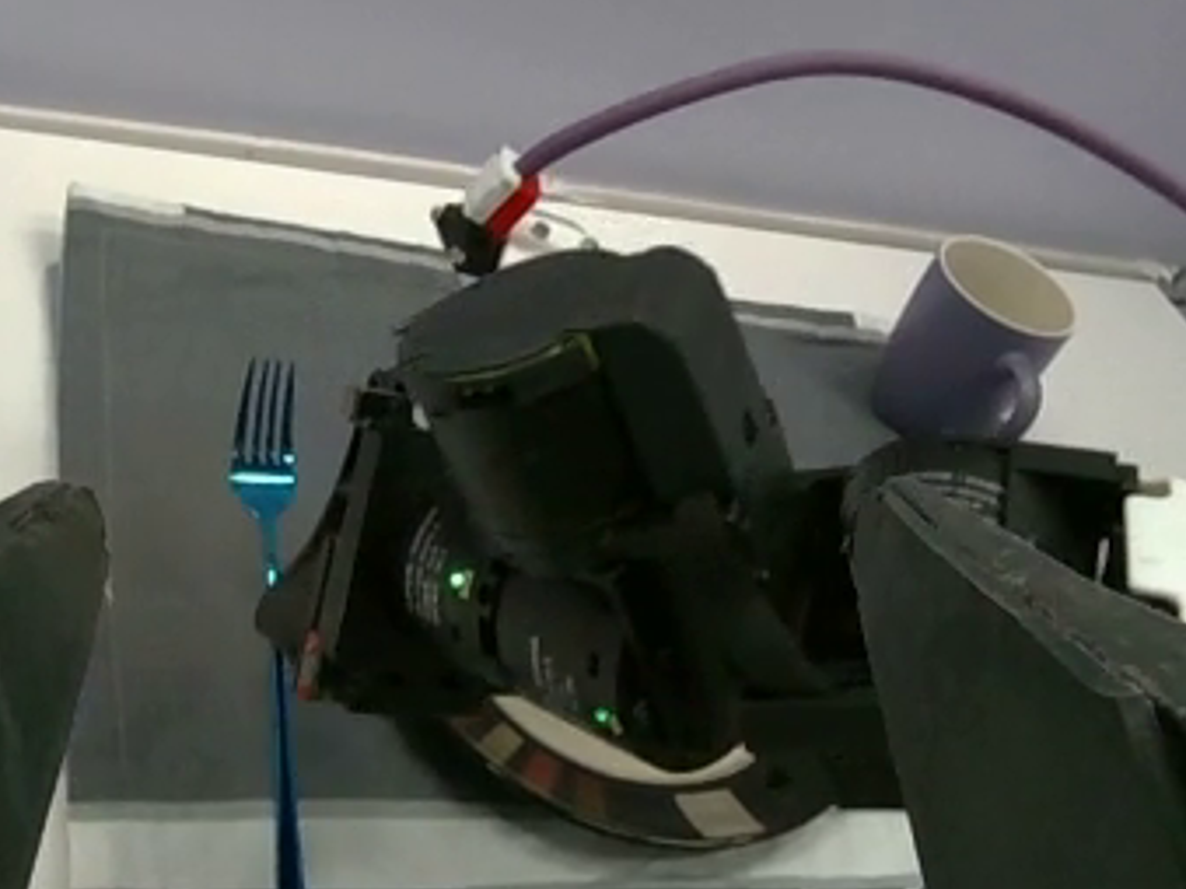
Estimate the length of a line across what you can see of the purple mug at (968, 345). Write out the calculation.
Actual span ≈ 7.8 cm
Endpoints: (900, 317), (1042, 376)
Apparent span = √((1042 − 900)² + (376 − 317)²) = 154 px
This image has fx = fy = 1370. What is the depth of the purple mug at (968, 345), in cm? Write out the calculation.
Distance from the camera = focal length × actual span ÷ apparent span = 1370 × 7.8 ÷ 154 = 69.4 cm
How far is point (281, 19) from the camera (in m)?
0.74
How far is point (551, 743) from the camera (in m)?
0.52
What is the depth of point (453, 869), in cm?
47.2
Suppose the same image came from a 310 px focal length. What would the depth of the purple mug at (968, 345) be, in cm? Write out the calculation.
Distance from the camera = focal length × actual span ÷ apparent span = 310 × 7.8 ÷ 154 = 15.7 cm
